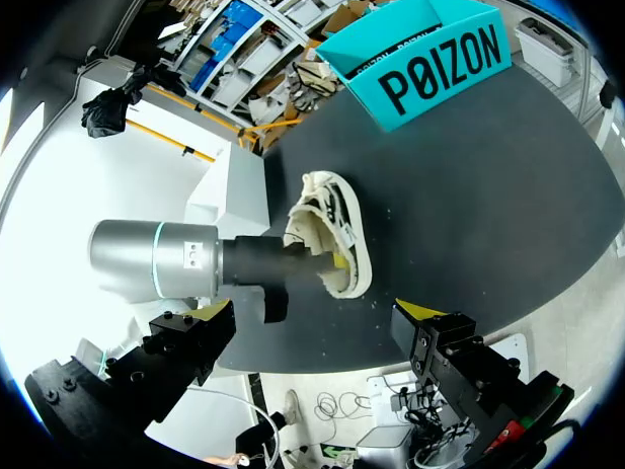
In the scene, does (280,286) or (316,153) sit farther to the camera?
(316,153)

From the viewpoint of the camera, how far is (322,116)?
55.8cm

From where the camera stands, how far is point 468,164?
271 millimetres

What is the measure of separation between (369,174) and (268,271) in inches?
10.90

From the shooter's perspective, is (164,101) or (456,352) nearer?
(456,352)

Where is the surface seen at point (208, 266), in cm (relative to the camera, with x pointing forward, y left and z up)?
(21.9, 11.7, -3.7)

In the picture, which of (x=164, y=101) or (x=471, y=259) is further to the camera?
(x=164, y=101)

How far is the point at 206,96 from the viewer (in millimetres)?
2012

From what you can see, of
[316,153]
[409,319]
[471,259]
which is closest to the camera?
[409,319]

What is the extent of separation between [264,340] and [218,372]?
90.4 centimetres

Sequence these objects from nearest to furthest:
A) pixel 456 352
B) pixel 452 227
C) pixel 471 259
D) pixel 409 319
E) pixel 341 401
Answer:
pixel 456 352
pixel 409 319
pixel 471 259
pixel 452 227
pixel 341 401

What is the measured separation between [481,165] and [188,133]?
93.23 inches

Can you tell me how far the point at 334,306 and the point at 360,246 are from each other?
12.9cm

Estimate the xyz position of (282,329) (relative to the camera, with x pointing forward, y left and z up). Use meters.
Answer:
(0.450, 0.069, -0.216)

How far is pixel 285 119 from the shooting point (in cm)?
208.5

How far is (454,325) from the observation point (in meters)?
0.068

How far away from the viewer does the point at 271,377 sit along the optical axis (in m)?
1.458

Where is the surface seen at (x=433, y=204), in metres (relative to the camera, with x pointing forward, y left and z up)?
(0.305, -0.195, 0.048)

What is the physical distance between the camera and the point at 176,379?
0.158 ft

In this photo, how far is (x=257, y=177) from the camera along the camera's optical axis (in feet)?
2.073

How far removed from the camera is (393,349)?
0.285 m

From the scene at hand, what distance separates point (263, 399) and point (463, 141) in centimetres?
214.8

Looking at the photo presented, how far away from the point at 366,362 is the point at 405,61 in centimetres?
51.3
